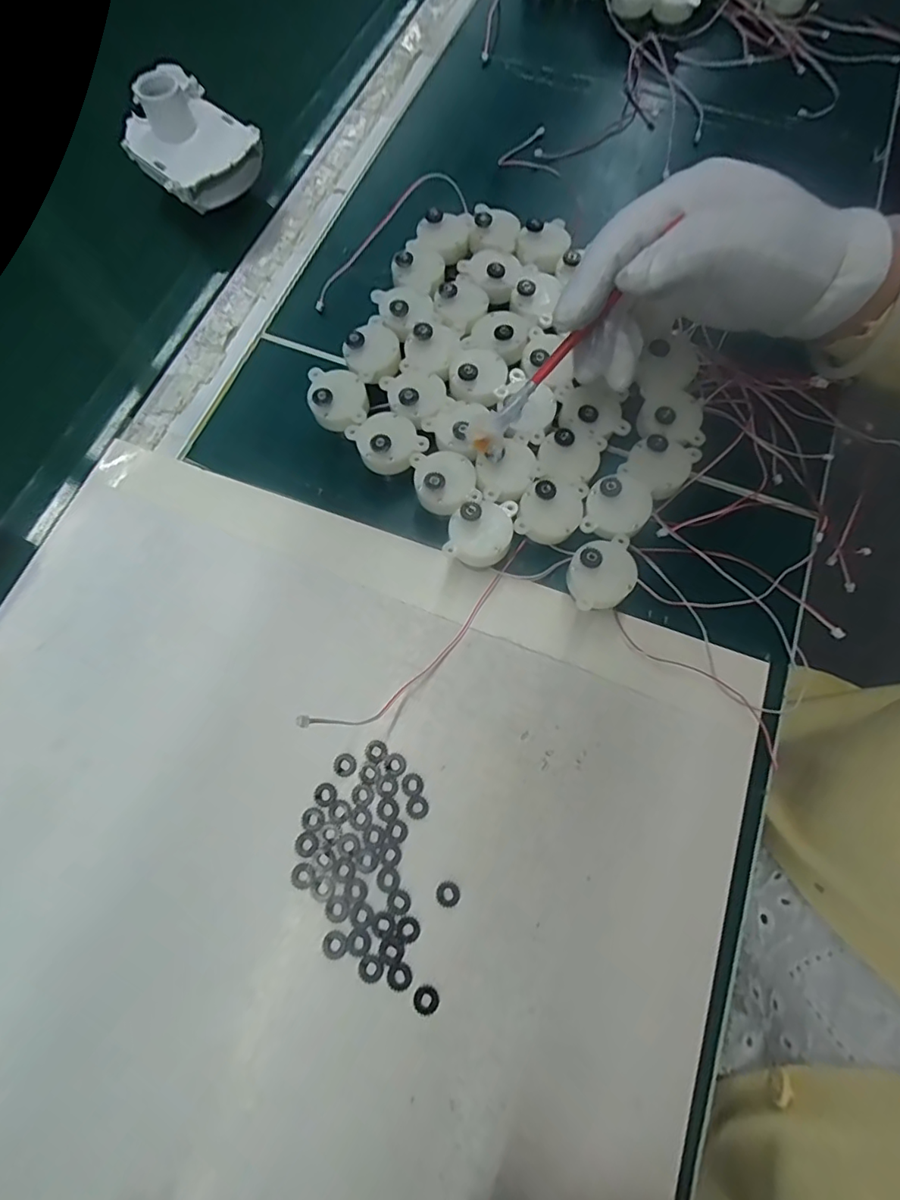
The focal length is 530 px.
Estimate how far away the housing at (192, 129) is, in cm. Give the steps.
Edge pixels: (131, 85), (253, 185)
Real span: about 10.5 cm
Apparent span = sqrt((253 - 131)^2 + (185 - 85)^2) = 158 px
Depth = focal length * real span / apparent span = 530 * 10.5 / 158 = 35.2 cm
